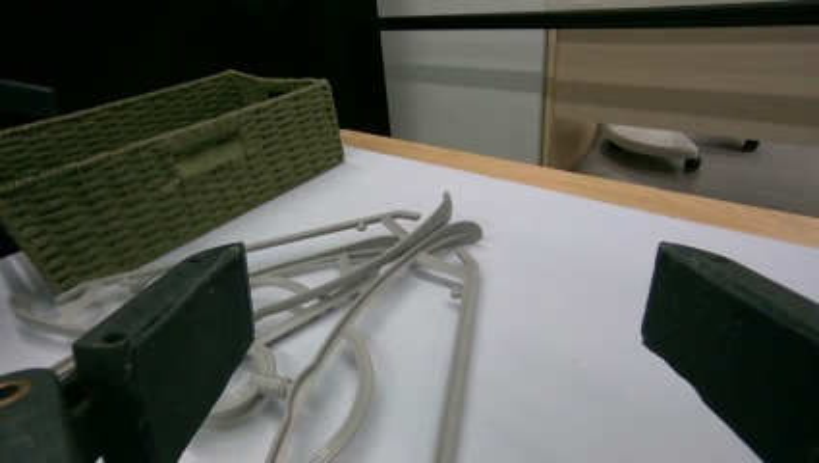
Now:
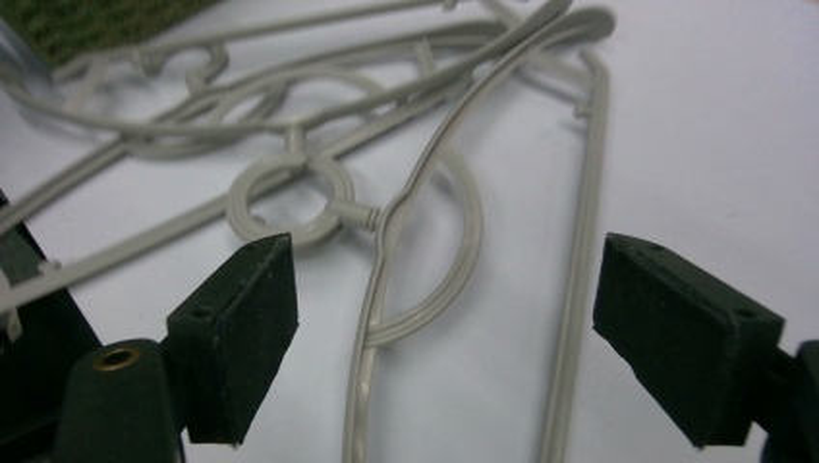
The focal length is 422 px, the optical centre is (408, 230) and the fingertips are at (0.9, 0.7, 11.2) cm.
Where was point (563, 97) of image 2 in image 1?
[447, 285]
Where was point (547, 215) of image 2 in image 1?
[429, 373]
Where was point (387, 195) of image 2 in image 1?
[301, 368]
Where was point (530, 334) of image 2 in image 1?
out of view
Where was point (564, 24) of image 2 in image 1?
[445, 232]
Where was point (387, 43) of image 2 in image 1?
[317, 257]
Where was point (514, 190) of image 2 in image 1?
[405, 356]
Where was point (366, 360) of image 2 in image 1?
out of view
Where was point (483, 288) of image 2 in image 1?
[377, 438]
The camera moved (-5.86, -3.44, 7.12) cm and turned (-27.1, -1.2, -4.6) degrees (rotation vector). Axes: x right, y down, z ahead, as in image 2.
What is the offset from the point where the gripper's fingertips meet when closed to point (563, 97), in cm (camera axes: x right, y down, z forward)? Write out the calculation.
Match in image 1: (447, 285)
Lens distortion: small
Corrected for the turn = (447, 285) rotated by (27.1, 1.2, 4.6) degrees = (462, 83)
Disparity in x = 462 - 563 = -101 px
Pixels from centre = 462 - 408 = 54 px
Depth = (focal length * move right - pixels from centre * move ahead) / disparity = (422 * (-5.86) - 54 * 7.12) / (-101) = (-2472.92 - 384.48) / (-101) = -2857.4 / (-101) = 28.3 cm
Right of the camera = (x - centre x) * depth / focal length = (563 - 408) * 28.3 / 422 = 10.4 cm
Down from the camera = (y - centre y) * depth / focal length = (97 - 230) * 28.3 / 422 = -8.9 cm
From the fingertips = (right, down, depth) - fingertips = (10.4, -8.9, 28.3) - (0.9, 0.7, 11.2) = (9.5, -9.6, 17.1) cm
Would the fingertips close on that exact spot? no
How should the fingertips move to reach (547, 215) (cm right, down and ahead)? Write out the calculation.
Match in image 1: (429, 373)
Lens distortion: small
Corrected for the turn = (429, 373) rotated by (27.1, 1.2, 4.6) degrees = (434, 170)
Disparity in x = 434 - 547 = -113 px
Pixels from centre = 434 - 408 = 26 px
Depth = (focal length * move right - pixels from centre * move ahead) / disparity = (422 * (-5.86) - 26 * 7.12) / (-113) = (-2472.92 - 185.12) / (-113) = -2658.04 / (-113) = 23.5 cm
Right of the camera = (x - centre x) * depth / focal length = (547 - 408) * 23.5 / 422 = 7.7 cm
Down from the camera = (y - centre y) * depth / focal length = (215 - 230) * 23.5 / 422 = -0.8 cm
From the fingertips = (right, down, depth) - fingertips = (7.7, -0.8, 23.5) - (0.9, 0.7, 11.2) = (6.8, -1.5, 12.3) cm
Would the fingertips close on that exact spot? no
